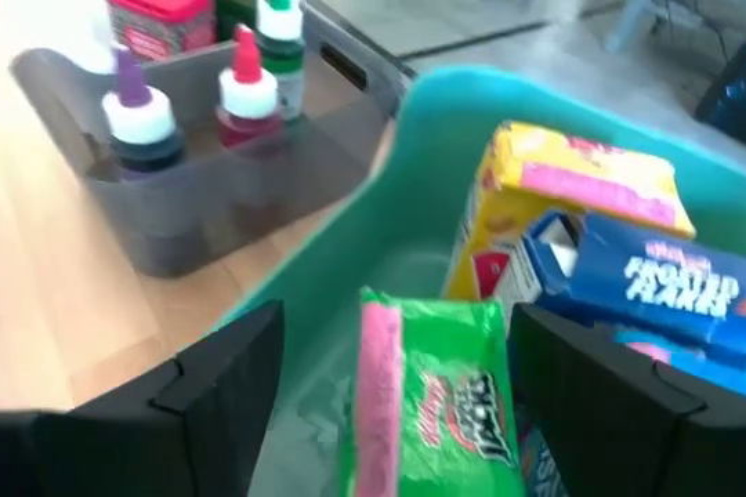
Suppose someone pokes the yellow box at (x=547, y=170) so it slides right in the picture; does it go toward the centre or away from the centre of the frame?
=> Away from the centre
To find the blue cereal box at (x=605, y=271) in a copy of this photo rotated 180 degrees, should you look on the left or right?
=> Left
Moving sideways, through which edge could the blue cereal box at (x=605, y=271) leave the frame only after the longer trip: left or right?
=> Left
